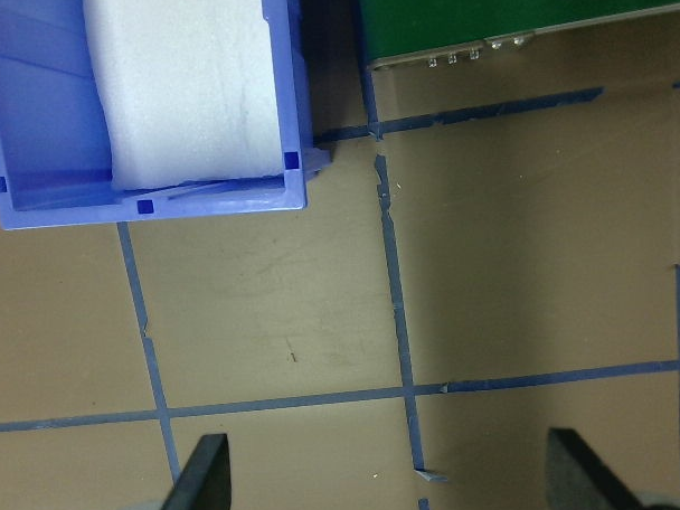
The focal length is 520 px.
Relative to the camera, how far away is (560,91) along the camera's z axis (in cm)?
41.1

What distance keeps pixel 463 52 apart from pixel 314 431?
0.351 m

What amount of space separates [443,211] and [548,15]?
0.539 ft

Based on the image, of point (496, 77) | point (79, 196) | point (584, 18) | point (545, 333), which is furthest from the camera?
point (545, 333)

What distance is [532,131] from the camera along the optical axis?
419mm

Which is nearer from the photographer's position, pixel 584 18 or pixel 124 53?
pixel 584 18

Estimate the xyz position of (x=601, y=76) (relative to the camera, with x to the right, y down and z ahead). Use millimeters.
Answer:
(205, -140, 407)

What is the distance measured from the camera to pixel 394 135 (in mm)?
430

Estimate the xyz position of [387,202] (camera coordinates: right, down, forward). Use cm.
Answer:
(4.0, -4.4, 44.2)

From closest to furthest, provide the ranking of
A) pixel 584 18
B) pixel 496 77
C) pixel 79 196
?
1. pixel 584 18
2. pixel 79 196
3. pixel 496 77

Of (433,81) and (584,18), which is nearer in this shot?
(584,18)

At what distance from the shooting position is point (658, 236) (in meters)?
0.427

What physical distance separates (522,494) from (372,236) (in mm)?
283

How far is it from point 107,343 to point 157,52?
0.269 m

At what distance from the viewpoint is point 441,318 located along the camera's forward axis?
457 millimetres

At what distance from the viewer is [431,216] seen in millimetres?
441

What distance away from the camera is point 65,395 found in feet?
1.665

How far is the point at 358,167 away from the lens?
43.8 centimetres

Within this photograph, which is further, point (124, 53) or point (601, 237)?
point (601, 237)

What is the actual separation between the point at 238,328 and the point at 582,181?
322mm

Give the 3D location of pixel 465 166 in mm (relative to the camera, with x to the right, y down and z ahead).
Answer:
(104, -74, 430)

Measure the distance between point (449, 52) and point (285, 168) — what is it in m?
0.141

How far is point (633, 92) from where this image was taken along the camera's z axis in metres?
0.407
